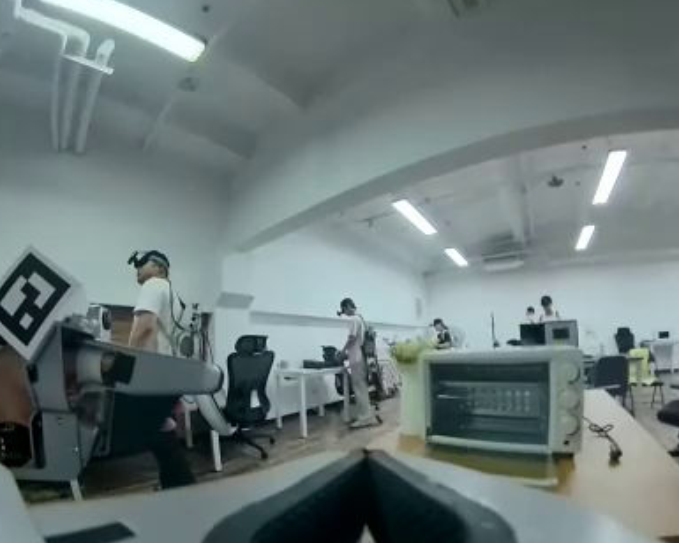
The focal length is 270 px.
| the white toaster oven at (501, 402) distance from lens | 0.50 m |
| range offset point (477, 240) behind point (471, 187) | 1.74 m |
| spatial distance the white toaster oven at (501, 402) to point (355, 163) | 1.61 m |
